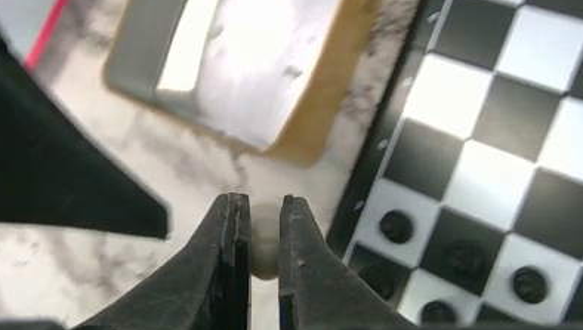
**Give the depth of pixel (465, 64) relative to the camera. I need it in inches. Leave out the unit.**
11.6

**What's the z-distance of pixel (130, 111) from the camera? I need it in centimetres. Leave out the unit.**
39.3

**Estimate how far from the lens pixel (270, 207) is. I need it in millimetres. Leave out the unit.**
347

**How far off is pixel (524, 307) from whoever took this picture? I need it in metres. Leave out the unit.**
0.275

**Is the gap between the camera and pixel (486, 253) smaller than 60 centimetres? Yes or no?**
yes

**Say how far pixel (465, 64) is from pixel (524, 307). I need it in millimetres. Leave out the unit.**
110

